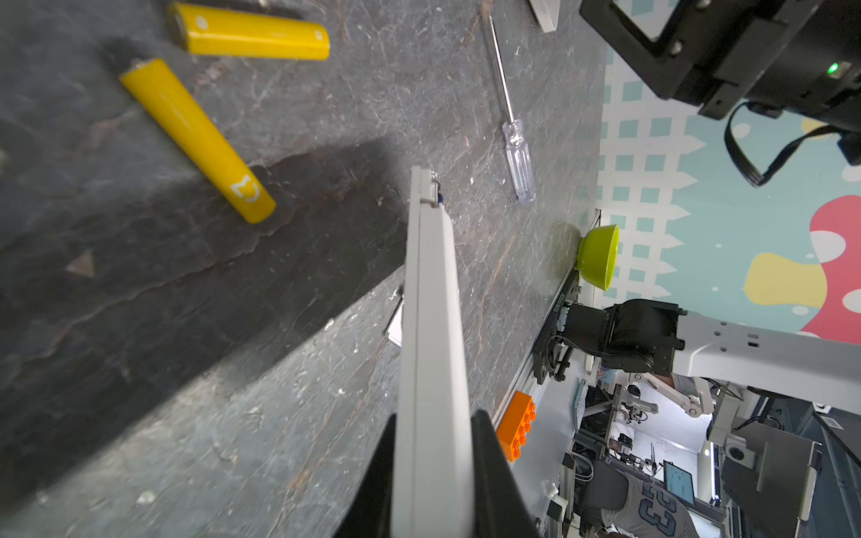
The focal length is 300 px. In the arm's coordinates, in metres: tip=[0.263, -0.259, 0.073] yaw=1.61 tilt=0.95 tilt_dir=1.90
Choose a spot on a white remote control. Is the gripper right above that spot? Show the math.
White remote control: pixel (431, 303)
Where the gripper would land: (315, 364)
Error right in the picture ≈ 0.002 m
Error up in the picture ≈ 0.040 m
Picture right, in the arm's axes = (cos(yaw), sin(yaw)) = (cos(1.61), sin(1.61)) = (-0.039, 0.999)
Picture up, in the arm's axes = (-sin(yaw), cos(yaw)) = (-0.999, -0.039)
Move = error right × picture right + error up × picture up = 0.002 × (-0.039, 0.999) + 0.040 × (-0.999, -0.039) = (-0.040, 0.000) m
Target = tip + move = (0.263, -0.259) + (-0.040, 0.000) = (0.223, -0.259) m
Distance to move = √((-0.040)² + 0.000²) = 0.040 m
Lined up (within 0.02 m)? 0.040 ≥ 0.02, so no
